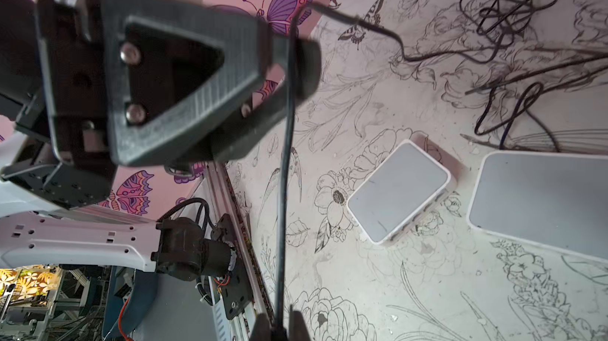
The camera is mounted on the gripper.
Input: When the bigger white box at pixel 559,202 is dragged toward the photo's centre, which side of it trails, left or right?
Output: Right
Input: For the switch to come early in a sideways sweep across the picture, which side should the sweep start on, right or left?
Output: Right
